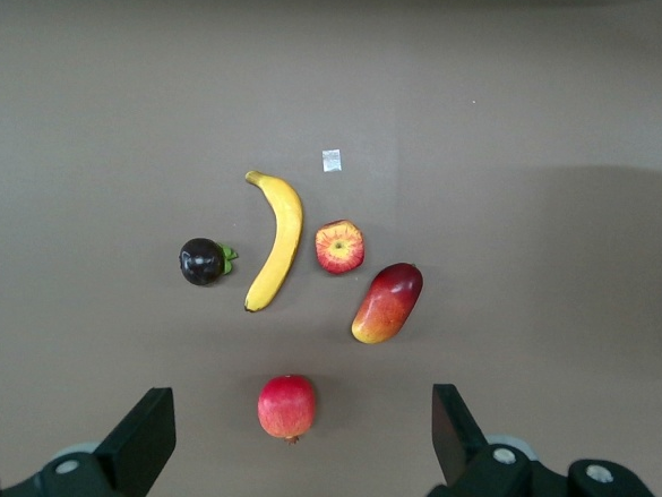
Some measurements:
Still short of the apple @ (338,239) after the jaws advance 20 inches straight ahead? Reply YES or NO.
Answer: NO
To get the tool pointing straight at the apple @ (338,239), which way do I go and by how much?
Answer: Shift 0.6 inches right and 0.6 inches up.
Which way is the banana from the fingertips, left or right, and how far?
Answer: 2.5 inches left, roughly.
